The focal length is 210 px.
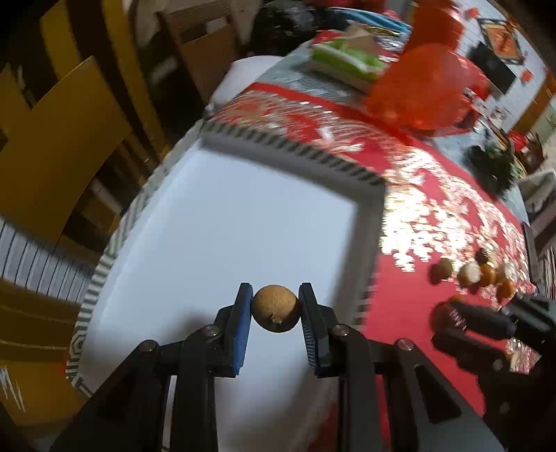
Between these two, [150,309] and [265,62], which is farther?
[265,62]

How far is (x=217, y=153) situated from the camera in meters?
0.239

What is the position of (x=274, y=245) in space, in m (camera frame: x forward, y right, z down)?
(0.200, -0.002, 0.010)

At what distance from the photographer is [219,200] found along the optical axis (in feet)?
0.704

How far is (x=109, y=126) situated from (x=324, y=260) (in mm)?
578

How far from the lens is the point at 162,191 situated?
0.205 m

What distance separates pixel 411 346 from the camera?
0.061 metres

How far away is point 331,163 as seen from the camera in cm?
21.2

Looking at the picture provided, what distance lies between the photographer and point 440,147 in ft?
1.029

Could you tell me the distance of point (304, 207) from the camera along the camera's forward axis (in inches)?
8.57

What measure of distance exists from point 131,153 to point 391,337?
0.733m

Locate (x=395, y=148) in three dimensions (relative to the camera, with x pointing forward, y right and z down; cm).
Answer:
(27.4, 18.4, -13.1)

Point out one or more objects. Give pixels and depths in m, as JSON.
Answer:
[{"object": "round tan fruit", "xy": [275, 308], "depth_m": 0.103}, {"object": "white tray", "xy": [215, 223], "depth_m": 0.204}]

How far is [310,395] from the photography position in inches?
5.80

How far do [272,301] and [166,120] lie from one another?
83.4cm

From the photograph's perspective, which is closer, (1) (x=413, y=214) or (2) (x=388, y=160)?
(1) (x=413, y=214)

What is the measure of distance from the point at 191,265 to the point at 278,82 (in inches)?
14.09

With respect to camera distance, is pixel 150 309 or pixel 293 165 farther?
pixel 293 165
